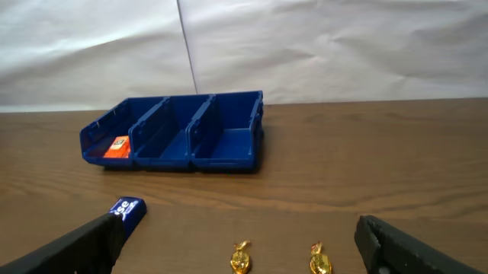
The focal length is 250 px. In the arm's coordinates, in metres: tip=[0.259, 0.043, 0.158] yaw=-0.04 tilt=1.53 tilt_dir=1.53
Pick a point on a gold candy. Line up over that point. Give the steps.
Gold candy: pixel (239, 259)
Spot straight below the gripper: below the picture
Offset right in the picture ≈ -0.026 m
Offset up in the picture ≈ 0.090 m
Picture right, in the arm's axes = (cos(yaw), sin(yaw)) = (cos(-0.04), sin(-0.04)) = (0.999, -0.040)
Picture up, in the arm's axes = (-sin(yaw), cos(yaw)) = (0.040, 0.999)
Move = offset right * picture right + offset up * picture up = -0.026 * (0.999, -0.040) + 0.090 * (0.040, 0.999) = (-0.022, 0.091) m
New position = tip + move = (0.259, 0.043) + (-0.022, 0.091) = (0.237, 0.134) m
Length of the move = sqrt((-0.022)^2 + 0.091^2) = 0.094 m
Lined up before moving (within 0.02 m)? 0.094 >= 0.02, so no
